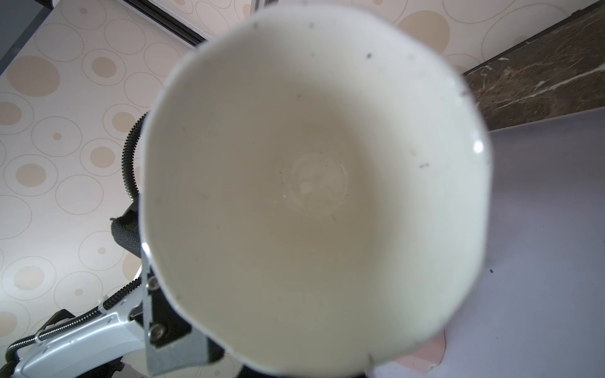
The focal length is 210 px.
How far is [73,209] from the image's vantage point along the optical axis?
0.58m

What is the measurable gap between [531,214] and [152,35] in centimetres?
97.0

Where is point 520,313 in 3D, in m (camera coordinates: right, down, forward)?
(0.212, 0.115, 0.205)

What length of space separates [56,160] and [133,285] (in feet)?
1.96

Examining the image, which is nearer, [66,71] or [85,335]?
[85,335]

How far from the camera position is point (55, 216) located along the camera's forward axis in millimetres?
570

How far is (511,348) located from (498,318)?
2.4 cm

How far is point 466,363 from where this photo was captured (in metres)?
0.23

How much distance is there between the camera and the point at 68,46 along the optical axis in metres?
0.59

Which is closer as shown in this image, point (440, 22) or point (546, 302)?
point (546, 302)

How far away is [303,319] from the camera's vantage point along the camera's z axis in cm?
7.6

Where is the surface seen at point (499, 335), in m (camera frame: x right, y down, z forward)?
(0.198, 0.139, 0.212)

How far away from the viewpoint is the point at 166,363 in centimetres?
9.8

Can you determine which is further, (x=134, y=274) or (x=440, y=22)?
(x=134, y=274)

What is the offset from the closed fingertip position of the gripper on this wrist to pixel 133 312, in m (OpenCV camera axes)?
(-0.182, 0.076, 0.134)

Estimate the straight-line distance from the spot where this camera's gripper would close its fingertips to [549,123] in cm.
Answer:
35.8

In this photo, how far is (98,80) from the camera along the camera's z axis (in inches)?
24.21

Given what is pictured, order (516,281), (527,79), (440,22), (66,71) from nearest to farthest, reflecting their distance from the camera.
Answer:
(516,281) < (527,79) < (440,22) < (66,71)

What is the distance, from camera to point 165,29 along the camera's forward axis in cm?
66.3

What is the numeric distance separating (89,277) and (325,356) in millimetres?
822

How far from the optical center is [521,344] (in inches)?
7.72

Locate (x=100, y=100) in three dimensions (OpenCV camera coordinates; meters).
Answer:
(-0.589, -0.235, 0.614)

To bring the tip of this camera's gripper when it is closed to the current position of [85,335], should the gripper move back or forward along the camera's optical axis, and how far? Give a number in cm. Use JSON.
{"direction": "forward", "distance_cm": 13.4}

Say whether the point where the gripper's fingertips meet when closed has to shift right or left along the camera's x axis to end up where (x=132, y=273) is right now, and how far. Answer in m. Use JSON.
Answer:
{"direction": "left", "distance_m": 0.501}

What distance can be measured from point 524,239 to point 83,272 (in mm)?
933

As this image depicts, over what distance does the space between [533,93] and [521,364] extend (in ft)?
1.01

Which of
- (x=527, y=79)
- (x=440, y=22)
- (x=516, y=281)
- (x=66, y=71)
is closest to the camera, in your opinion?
(x=516, y=281)
